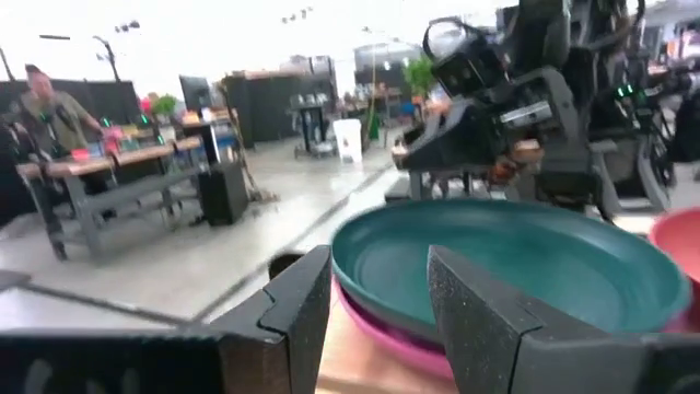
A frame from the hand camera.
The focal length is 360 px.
[request] Give me the range from the camera to the spot at <72, 25>. Measure in meters. Leave out the unit.
[reply] 4.00
[request] Distance between the spot at <166, 66> and the spot at <91, 163> please
Measure in meters. Leave out the unit.
[reply] 2.79
[request] what is distance between the spot at <325, 107> and the magenta pink plate seen at <416, 357>
Measure in meters. Leave out the unit.
[reply] 5.63
